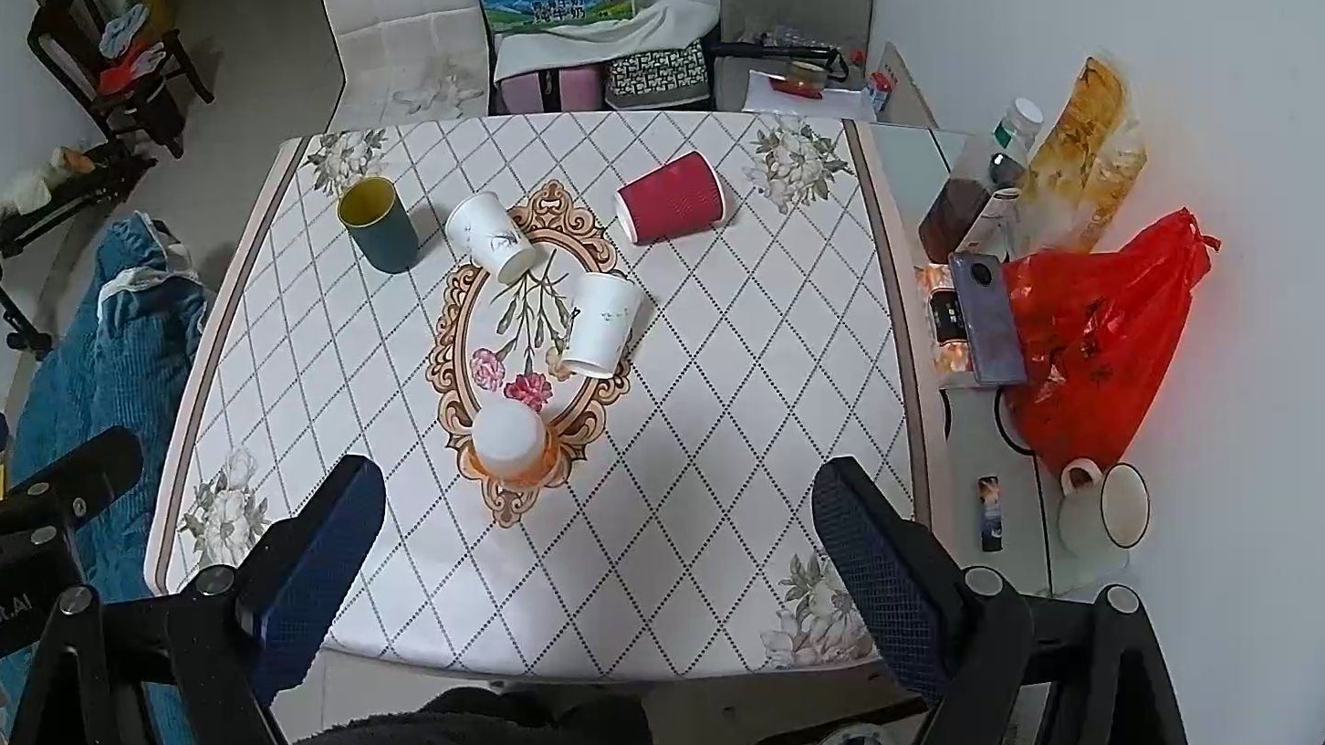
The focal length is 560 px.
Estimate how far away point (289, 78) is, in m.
2.173
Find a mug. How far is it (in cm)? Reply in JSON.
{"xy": [370, 206], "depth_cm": 66.0}
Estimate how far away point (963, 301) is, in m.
0.603
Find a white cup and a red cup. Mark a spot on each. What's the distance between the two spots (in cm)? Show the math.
White cup: pixel (481, 226), depth ≈ 65.1 cm
Red cup: pixel (679, 197), depth ≈ 65.3 cm
Difference in the image plane ≈ 23.6 cm
Depth difference = 65.3 - 65.1 = 0.2 cm
Total distance = sqrt(difference in the image plane^2 + depth difference^2) = sqrt(23.6^2 + 0.2^2) = 23.6 cm
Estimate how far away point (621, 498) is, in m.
0.584
